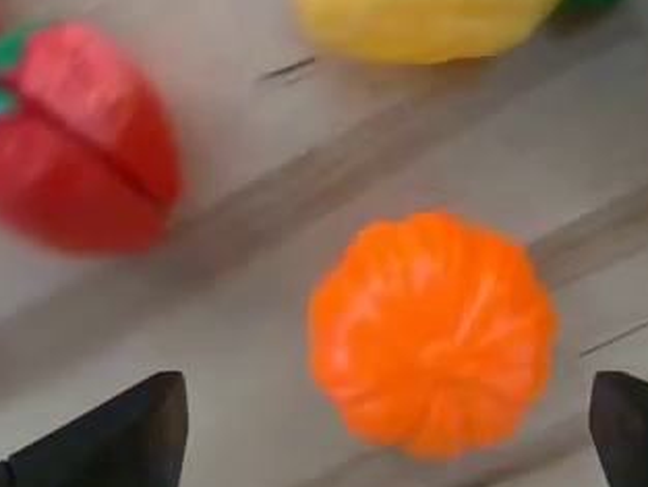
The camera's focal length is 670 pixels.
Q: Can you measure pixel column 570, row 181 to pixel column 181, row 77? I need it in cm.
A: Roughly 9.5 centimeters.
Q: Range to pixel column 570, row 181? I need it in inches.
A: Roughly 6.3 inches.
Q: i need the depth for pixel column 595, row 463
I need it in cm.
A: Roughly 16.4 centimeters.
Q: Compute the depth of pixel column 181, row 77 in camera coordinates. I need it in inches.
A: Roughly 6.4 inches.
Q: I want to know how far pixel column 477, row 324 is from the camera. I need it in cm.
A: Roughly 12.8 centimeters.
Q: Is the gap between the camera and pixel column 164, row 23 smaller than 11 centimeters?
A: No.
